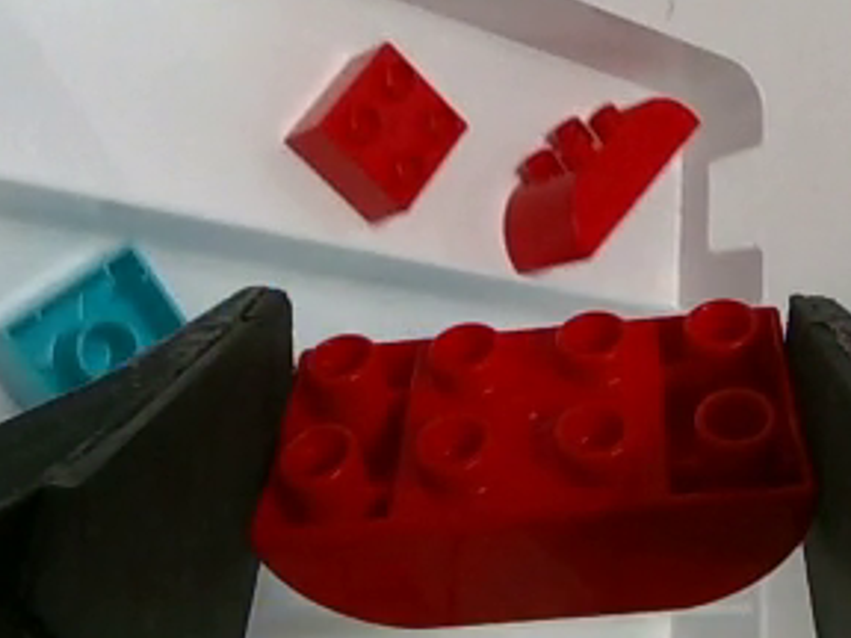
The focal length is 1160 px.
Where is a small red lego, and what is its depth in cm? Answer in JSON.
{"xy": [379, 128], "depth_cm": 28.6}
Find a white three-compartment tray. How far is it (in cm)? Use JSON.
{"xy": [13, 33], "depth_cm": 25.2}
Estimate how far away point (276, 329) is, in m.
0.14
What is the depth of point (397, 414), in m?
0.14
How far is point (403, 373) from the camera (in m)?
0.14
